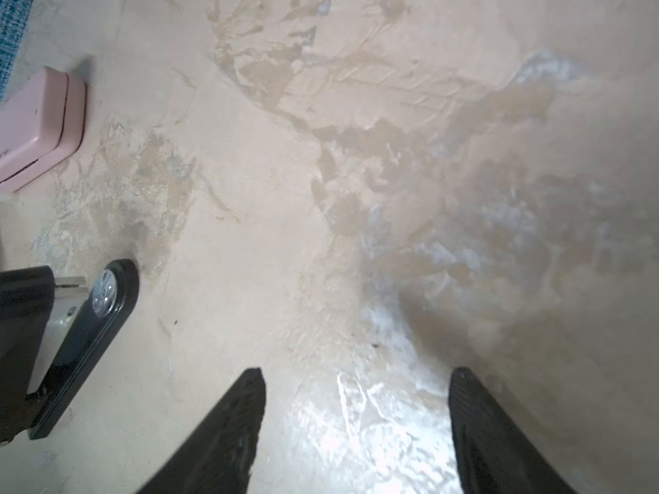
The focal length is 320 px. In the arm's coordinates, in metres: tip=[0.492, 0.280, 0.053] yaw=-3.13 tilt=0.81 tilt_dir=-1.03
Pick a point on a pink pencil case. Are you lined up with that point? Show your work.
Pink pencil case: at (26, 132)
Where the gripper would land if lowered vertically: (391, 367)
Gap right in the picture ≈ -0.298 m
Gap up in the picture ≈ 0.141 m
Picture right, in the arm's axes = (cos(yaw), sin(yaw)) = (cos(-3.13), sin(-3.13)) = (-1.000, -0.012)
Picture up, in the arm's axes = (-sin(yaw), cos(yaw)) = (0.012, -1.000)
Move = gap right · picture right + gap up · picture up = -0.298 · (-1.000, -0.012) + 0.141 · (0.012, -1.000) = (0.300, -0.137) m
New position = tip + move = (0.492, 0.280) + (0.300, -0.137) = (0.792, 0.143) m
Distance to move = √(0.300² + (-0.137)²) = 0.330 m
Lined up (within 0.02 m)? 0.330 ≥ 0.02, so no
